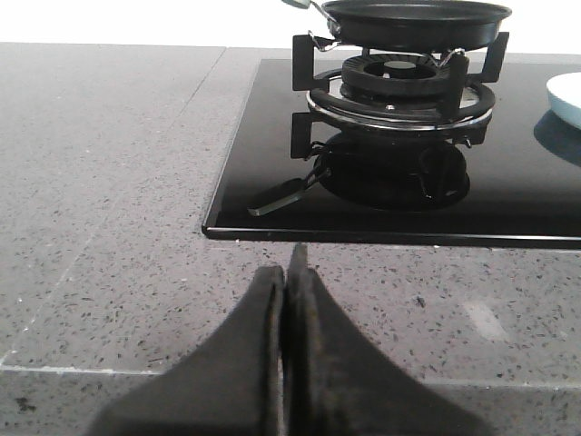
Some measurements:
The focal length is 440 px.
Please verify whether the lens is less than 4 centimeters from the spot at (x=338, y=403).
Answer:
Nope
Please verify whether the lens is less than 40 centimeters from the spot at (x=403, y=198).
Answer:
Yep
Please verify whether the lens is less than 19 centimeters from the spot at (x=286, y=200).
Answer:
Nope
